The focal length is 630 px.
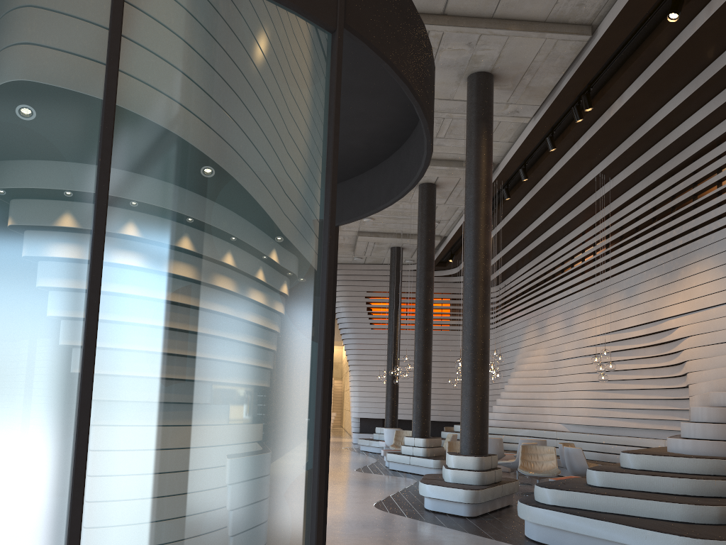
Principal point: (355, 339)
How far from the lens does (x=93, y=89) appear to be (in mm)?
1437

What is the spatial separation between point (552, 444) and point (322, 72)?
43.4 ft

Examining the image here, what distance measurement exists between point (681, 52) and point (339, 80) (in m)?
7.65

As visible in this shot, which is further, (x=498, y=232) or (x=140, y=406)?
(x=498, y=232)

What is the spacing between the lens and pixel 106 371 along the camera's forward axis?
1.40 metres

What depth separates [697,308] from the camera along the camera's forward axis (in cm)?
916

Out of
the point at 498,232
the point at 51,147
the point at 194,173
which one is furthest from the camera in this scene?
the point at 498,232

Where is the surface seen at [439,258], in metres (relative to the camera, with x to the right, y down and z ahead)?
(2.60, -2.54, 19.46)

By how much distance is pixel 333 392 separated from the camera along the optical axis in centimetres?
3654

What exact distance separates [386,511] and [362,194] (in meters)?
5.07

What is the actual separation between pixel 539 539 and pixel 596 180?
7.67 meters

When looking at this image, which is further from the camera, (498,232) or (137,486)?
(498,232)

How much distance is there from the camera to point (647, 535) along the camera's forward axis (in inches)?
205

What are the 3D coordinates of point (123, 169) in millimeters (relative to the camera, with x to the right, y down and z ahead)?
(-541, -395, 1452)

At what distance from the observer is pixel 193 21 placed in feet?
5.12

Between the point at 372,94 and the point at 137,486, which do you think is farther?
the point at 372,94

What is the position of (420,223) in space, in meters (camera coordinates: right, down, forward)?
(1.35, -2.43, 13.10)

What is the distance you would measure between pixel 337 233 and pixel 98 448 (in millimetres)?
2901

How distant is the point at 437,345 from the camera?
68.9 ft

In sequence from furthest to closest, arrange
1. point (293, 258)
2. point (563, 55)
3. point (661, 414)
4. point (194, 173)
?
point (661, 414) → point (563, 55) → point (293, 258) → point (194, 173)

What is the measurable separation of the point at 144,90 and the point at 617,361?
11.9m

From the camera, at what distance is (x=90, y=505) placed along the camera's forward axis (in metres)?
1.37

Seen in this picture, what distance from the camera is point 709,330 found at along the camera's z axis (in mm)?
8860
